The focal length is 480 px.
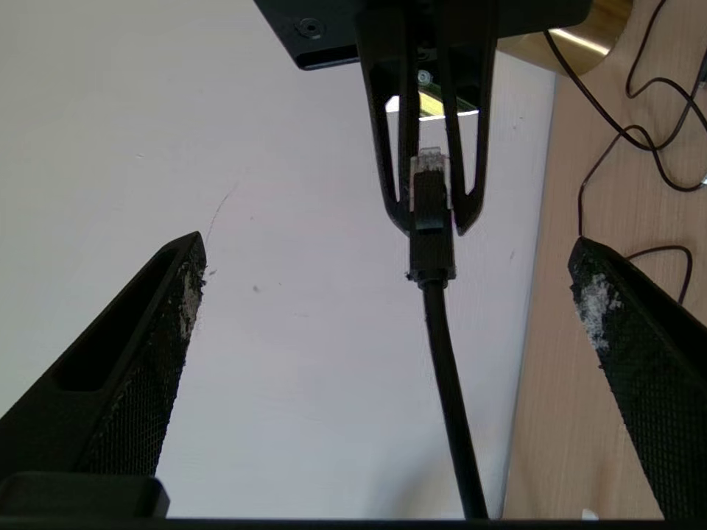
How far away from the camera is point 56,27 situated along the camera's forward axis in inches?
17.98

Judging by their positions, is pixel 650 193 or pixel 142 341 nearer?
pixel 142 341

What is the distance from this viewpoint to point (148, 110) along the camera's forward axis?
473mm

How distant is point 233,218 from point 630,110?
1.380 feet

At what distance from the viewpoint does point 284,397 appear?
1.577ft

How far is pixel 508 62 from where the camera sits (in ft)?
1.978

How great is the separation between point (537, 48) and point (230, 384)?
19.52 inches

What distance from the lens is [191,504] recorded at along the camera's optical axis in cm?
44.6

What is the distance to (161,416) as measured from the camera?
9.9cm

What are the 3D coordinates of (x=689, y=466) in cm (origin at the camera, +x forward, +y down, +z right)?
(8.2, 3.5, 5.8)

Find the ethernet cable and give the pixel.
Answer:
(431, 220)

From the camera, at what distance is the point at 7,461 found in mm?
67

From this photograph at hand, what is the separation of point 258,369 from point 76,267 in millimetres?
196

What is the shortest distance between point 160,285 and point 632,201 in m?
0.481

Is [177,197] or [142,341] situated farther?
[177,197]

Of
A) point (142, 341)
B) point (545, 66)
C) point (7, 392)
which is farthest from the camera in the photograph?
point (545, 66)

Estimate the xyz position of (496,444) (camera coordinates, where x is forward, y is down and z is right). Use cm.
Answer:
(54.1, 20.4, 16.2)

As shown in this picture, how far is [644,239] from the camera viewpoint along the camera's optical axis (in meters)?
0.442
